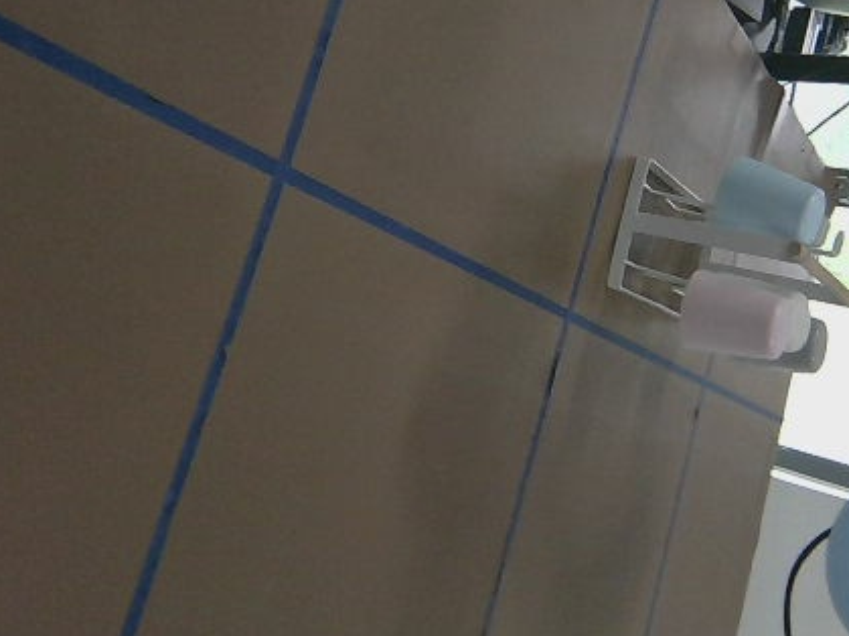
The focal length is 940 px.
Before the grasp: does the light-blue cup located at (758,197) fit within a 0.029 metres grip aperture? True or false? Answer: False.
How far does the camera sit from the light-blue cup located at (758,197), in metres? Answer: Approximately 0.876 metres.
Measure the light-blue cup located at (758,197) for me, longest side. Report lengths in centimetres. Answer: Approximately 10.3 centimetres.
